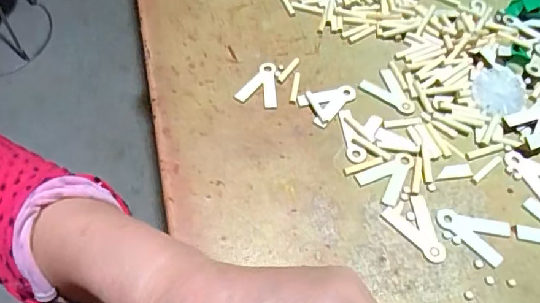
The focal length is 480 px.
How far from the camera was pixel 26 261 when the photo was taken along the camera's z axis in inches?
9.76

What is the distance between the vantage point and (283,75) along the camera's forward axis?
0.386m

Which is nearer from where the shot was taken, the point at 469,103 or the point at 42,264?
the point at 42,264

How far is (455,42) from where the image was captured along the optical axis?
0.400 metres

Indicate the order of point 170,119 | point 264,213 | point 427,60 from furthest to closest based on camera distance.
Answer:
1. point 427,60
2. point 170,119
3. point 264,213

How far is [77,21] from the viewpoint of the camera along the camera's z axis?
1389 millimetres

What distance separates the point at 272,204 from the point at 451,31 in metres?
0.218

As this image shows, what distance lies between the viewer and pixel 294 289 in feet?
0.619

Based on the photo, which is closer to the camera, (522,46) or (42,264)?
(42,264)

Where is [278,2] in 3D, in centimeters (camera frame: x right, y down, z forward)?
(0.7, -13.4, 43.1)

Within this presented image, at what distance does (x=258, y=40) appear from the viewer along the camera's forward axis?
40.6cm

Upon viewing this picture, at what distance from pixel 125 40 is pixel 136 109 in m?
0.206

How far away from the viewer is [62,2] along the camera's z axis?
1.470 meters

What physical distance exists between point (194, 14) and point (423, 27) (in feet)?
0.645

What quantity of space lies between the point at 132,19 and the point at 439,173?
116.0 cm

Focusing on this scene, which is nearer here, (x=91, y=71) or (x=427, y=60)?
(x=427, y=60)

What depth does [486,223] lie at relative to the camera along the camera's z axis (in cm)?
32.5

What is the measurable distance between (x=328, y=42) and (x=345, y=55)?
0.021 meters

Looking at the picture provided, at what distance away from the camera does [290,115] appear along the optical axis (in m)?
0.367

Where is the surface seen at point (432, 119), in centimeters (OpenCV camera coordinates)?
(12.1, -2.4, 36.6)

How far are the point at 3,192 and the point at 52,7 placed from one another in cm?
141.2

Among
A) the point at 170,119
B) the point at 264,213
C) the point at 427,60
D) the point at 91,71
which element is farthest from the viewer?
the point at 91,71

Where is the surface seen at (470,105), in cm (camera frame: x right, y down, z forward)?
(15.1, -3.5, 37.1)
